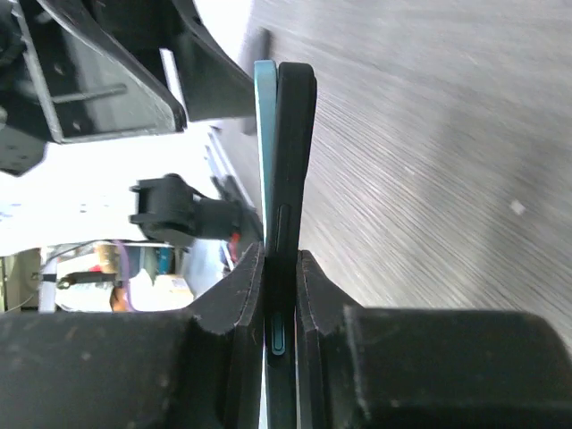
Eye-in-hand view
Give me the depth of pixel (456, 209).
Answer:
21.2 cm
When you look at this photo, can you tell me which of the two, pixel (508, 329) or pixel (290, 309), is positioned farther away from the camera that took it?
Answer:
pixel (290, 309)
Which is further off, pixel (550, 262) or pixel (282, 280)?
Answer:
pixel (550, 262)
If I'm looking through this camera, how far away is the black case located at (295, 152)?
Answer:
11.1 cm
